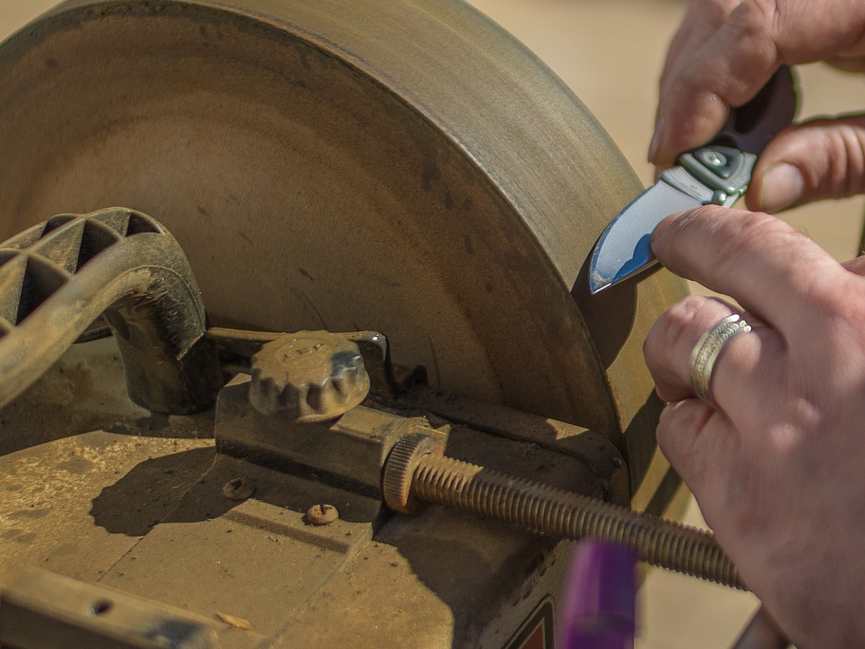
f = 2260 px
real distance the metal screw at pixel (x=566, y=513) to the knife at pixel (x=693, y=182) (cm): 13.1
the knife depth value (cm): 67.7
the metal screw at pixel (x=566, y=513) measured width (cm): 1.2
